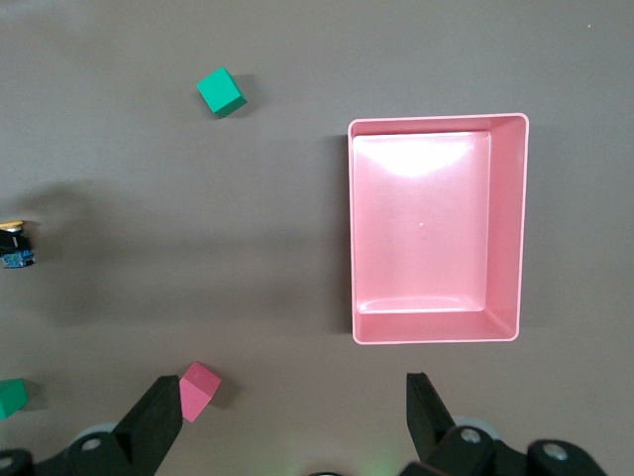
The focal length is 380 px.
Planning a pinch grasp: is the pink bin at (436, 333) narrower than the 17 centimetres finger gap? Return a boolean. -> False
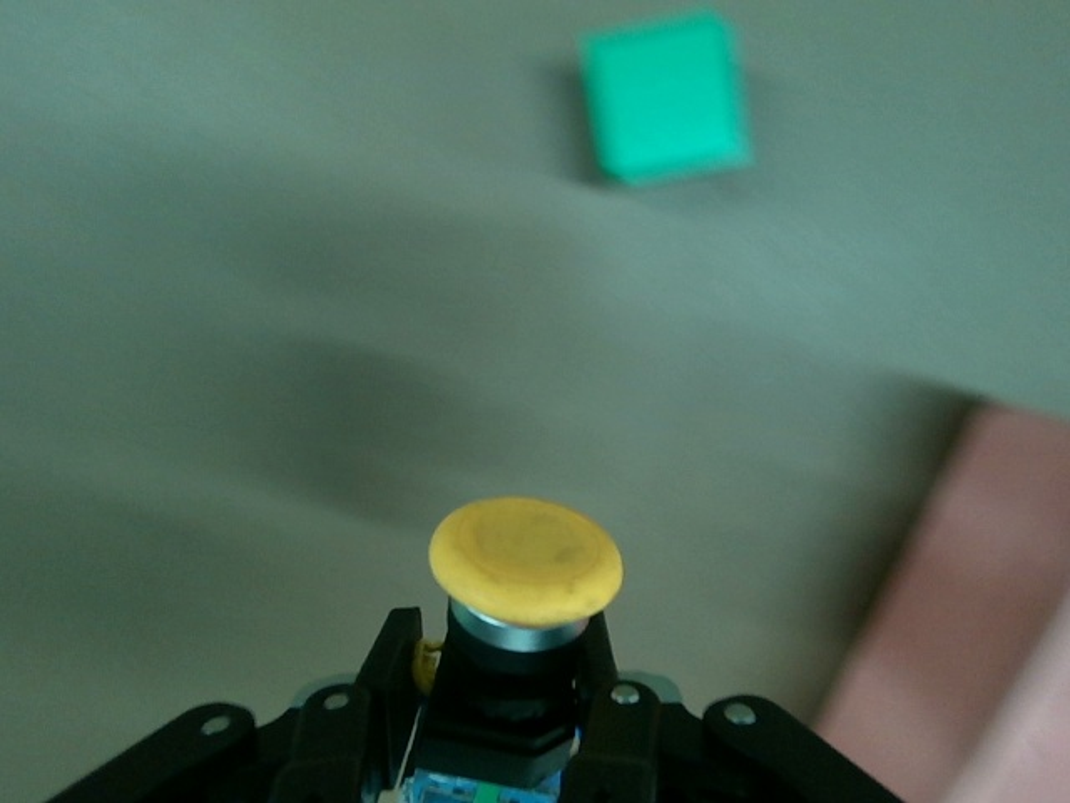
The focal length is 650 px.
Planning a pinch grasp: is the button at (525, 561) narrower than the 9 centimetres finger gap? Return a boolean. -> True
